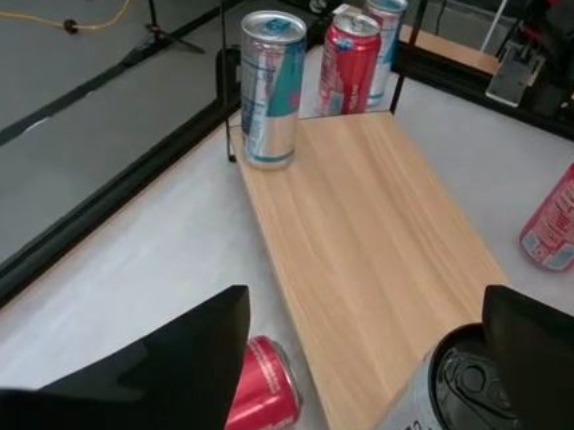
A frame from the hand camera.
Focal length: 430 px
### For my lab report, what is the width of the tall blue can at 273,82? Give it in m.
0.05 meters

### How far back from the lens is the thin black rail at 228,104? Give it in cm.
54 centimeters

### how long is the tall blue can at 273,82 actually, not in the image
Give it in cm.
14 centimeters

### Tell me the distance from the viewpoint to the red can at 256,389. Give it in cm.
27 centimeters

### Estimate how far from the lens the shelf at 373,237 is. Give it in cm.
39 centimeters

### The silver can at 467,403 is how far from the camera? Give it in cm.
15 centimeters

